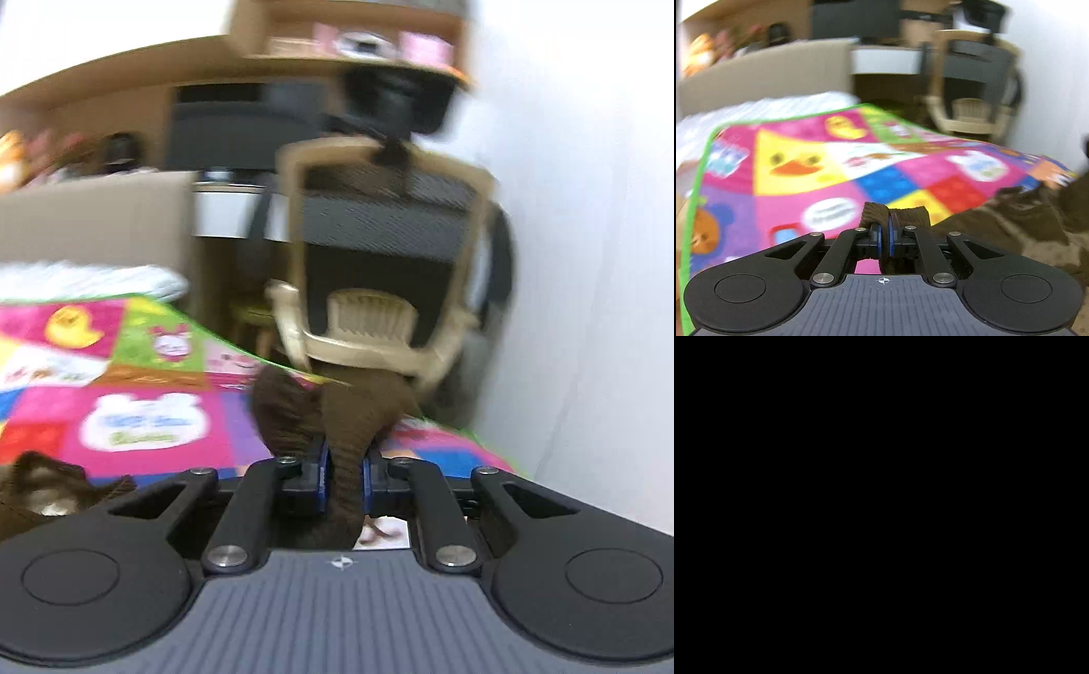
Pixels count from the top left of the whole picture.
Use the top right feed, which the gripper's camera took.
<question>Check which of the white quilt at x=754, y=110 and the dark monitor at x=855, y=17 is farther from the camera.</question>
<answer>dark monitor</answer>
<question>how far the white quilt at x=754, y=110 from the bright patchwork play mat at x=806, y=164
(Unit: cm) Just the number.</question>
<answer>73.1</answer>
<question>Quick one: depth of pixel x=777, y=268? (Unit: cm) Just the number.</question>
<answer>6.0</answer>
<question>Distance between the beige headboard at x=769, y=71 and the dark monitor at x=855, y=17 please
(Unit: cm) Just the number.</question>
<answer>74.1</answer>
<question>I want the depth gap: how far behind the bright patchwork play mat at x=806, y=164 is the beige headboard at x=769, y=71? (Unit: cm) Just the number.</question>
<answer>55.4</answer>
